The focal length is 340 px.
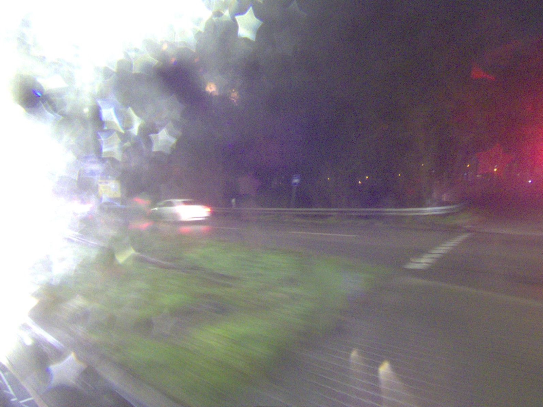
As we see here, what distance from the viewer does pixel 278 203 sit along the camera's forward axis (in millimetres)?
23515

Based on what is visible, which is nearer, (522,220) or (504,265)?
(504,265)

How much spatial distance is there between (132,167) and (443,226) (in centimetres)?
1206

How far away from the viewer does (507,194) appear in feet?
130

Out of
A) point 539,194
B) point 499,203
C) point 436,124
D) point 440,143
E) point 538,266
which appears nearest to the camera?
point 538,266

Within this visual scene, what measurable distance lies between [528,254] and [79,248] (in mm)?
10638

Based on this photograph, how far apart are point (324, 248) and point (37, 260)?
6.81m

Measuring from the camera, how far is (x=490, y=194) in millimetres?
43852

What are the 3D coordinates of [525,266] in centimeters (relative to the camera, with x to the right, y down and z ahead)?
(451, 108, 607)

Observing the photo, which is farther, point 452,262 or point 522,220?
point 522,220

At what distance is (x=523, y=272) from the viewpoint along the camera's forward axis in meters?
5.66

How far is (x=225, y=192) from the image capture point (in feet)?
117

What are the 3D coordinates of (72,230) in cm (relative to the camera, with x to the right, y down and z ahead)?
(-557, 74, 941)

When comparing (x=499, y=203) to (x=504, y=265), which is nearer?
(x=504, y=265)

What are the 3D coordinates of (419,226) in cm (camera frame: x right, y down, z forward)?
(615, 94, 1418)

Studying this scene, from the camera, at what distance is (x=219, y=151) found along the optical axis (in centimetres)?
3072

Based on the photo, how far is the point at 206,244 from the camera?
8908 millimetres

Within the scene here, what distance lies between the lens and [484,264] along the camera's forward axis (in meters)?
6.28

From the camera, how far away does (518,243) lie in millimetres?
9030

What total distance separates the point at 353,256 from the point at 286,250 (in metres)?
1.48

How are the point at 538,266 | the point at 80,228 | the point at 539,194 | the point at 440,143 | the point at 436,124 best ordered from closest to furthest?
the point at 538,266, the point at 80,228, the point at 440,143, the point at 436,124, the point at 539,194

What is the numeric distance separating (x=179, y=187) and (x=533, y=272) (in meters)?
32.1

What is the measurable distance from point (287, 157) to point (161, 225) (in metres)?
46.3
